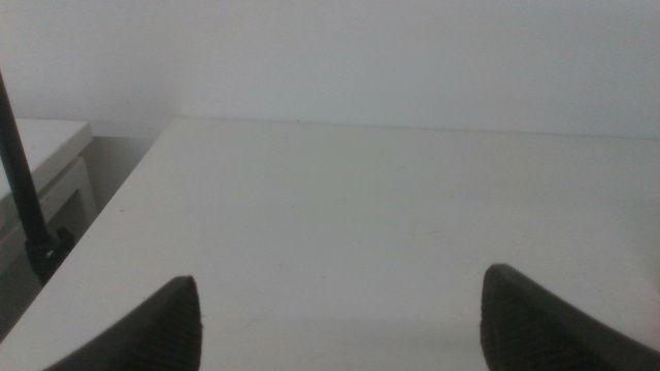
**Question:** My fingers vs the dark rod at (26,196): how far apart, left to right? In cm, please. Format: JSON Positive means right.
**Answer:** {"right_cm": -27.5}

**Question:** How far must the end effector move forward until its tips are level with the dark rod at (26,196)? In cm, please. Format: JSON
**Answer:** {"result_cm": 28.9}

